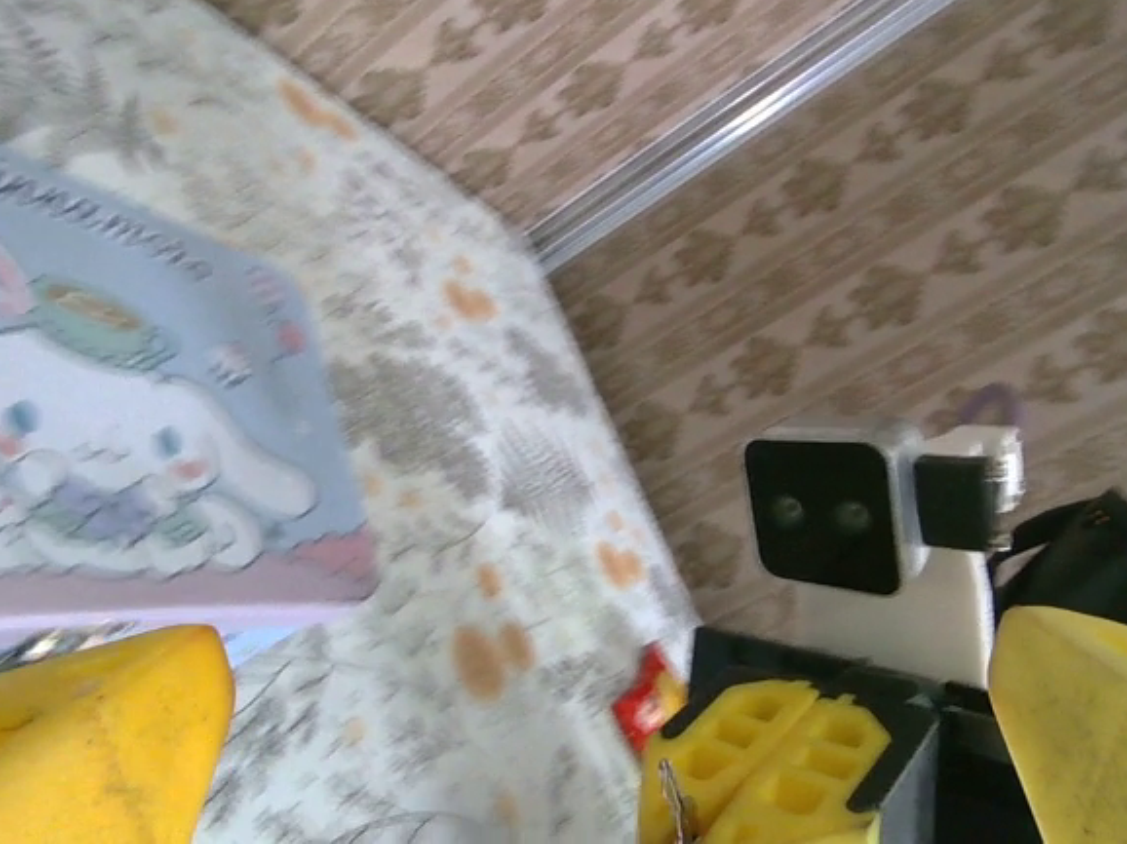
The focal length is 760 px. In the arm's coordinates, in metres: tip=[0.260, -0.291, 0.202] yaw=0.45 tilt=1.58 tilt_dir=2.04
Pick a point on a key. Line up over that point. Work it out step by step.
Key: at (683, 813)
Where the gripper would land: below the image
Gap right in the image ≈ 0.060 m
Gap up in the image ≈ 0.023 m
Image right, in the arm's axes = (cos(yaw), sin(yaw)) = (cos(0.45), sin(0.45)) = (0.900, 0.435)
Image up, in the arm's axes = (-sin(yaw), cos(yaw)) = (-0.435, 0.900)
Move = gap right × image right + gap up × image up = 0.060 × (0.900, 0.435) + 0.023 × (-0.435, 0.900) = (0.044, 0.047) m
New position = tip + move = (0.260, -0.291) + (0.044, 0.047) = (0.304, -0.244) m
Distance to move = √(0.044² + 0.047²) = 0.064 m
Lined up before the move (within 0.02 m)? 0.064 ≥ 0.02, so no
